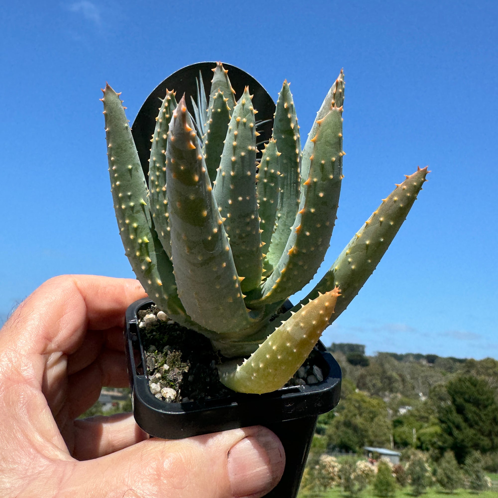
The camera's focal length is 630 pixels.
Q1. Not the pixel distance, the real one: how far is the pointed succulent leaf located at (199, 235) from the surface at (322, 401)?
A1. 6.7 centimeters

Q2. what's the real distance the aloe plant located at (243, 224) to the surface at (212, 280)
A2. 2.1 centimeters

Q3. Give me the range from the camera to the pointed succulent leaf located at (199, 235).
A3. 20.1 centimeters

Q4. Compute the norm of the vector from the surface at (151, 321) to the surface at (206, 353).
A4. 2.2 centimeters

